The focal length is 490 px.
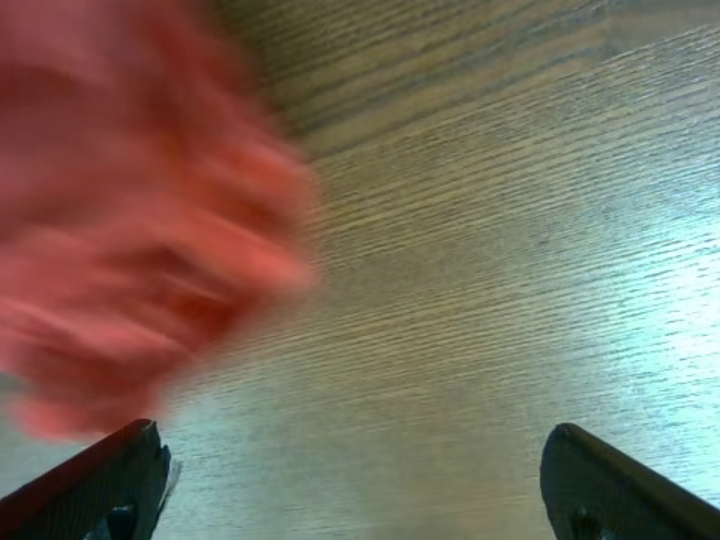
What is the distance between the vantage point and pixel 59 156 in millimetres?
184

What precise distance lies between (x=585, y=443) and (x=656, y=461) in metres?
0.158

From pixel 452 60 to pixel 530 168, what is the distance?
4.4 cm

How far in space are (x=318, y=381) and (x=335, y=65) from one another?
0.418 feet

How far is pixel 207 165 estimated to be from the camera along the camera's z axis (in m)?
0.179

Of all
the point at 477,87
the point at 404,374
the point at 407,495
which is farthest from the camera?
the point at 407,495

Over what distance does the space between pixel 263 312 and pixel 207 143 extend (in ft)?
0.232

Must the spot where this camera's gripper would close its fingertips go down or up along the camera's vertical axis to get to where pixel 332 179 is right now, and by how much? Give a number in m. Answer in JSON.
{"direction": "up", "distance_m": 0.067}

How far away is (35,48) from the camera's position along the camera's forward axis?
168mm

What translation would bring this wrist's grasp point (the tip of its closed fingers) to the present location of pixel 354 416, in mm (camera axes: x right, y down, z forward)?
(-1, 30, 122)

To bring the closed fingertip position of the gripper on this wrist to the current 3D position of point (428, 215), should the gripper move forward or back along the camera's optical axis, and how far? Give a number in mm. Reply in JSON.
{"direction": "forward", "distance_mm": 80}

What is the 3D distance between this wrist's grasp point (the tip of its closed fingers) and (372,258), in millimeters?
98

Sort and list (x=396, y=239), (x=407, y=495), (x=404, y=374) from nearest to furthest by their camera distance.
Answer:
(x=396, y=239) < (x=404, y=374) < (x=407, y=495)

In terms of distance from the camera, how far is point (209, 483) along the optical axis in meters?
0.248

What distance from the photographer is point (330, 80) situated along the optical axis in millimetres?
161

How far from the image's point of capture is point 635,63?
0.484ft

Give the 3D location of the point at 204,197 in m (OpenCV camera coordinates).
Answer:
(-0.059, -0.028, 0.184)

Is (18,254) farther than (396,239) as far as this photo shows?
Yes

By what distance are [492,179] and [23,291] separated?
20.5 cm

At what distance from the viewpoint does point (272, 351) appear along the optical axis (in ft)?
0.685

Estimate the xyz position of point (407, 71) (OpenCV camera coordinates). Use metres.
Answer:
(0.015, -0.064, 0.157)

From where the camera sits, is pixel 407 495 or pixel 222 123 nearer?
pixel 222 123

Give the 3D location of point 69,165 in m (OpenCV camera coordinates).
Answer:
(-0.112, -0.040, 0.185)

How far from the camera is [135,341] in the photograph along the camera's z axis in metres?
0.217

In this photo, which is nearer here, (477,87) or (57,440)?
(477,87)

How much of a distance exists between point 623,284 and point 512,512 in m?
0.122

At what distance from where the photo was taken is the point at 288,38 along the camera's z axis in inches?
6.20
